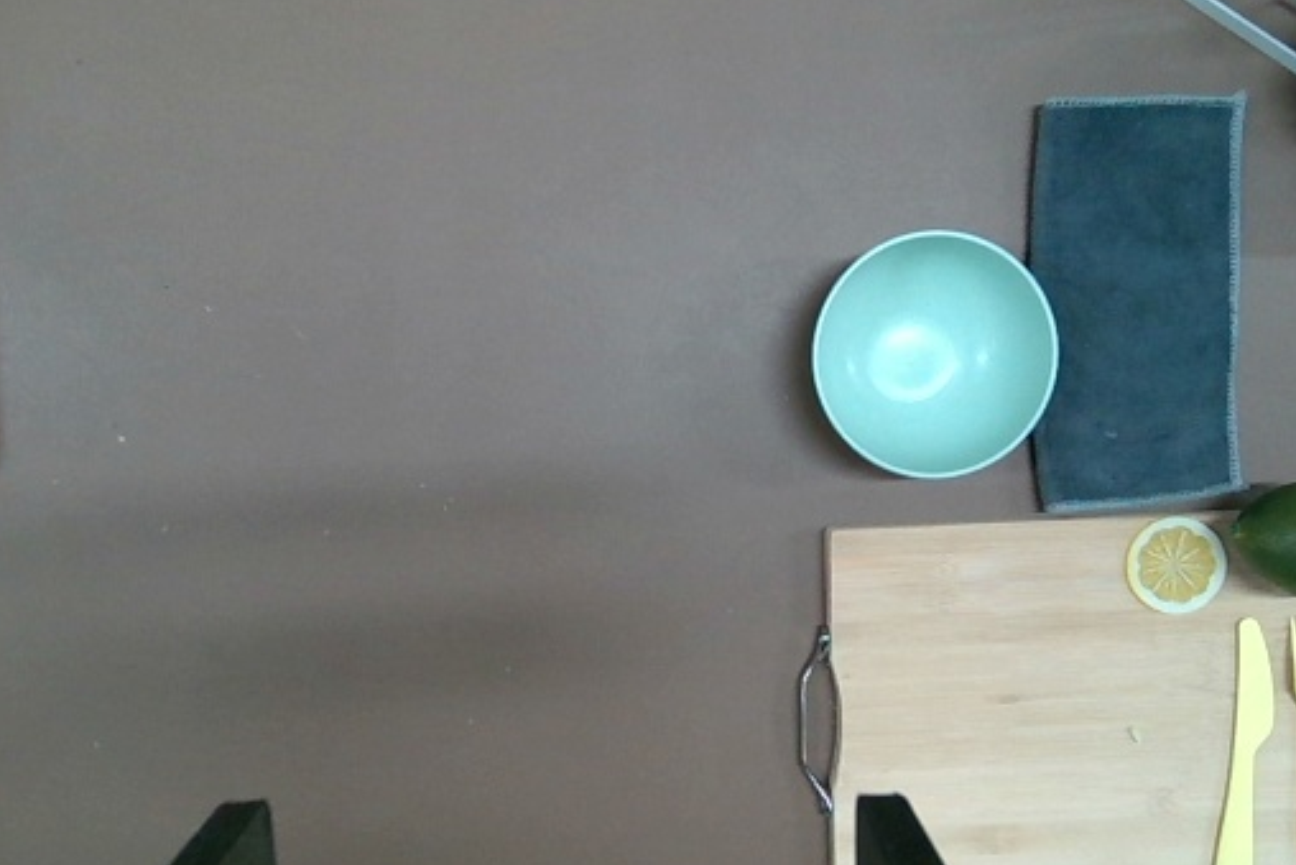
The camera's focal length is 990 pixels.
Prompt: How far apart, point to point, are the lemon slice at pixel column 1174, row 557 and the cutting board at pixel column 1049, row 718?
Response: About 120 millimetres

Prompt: Verify: width of the lemon slice at pixel column 1174, row 557 > 30 millimetres?
Response: Yes

Prompt: How much distance separates the camera from the cutting board at pixel column 1049, row 718?
Response: About 588 millimetres

Prompt: Need depth of the lemon slice at pixel column 1174, row 557 from the camera.
Response: About 578 millimetres

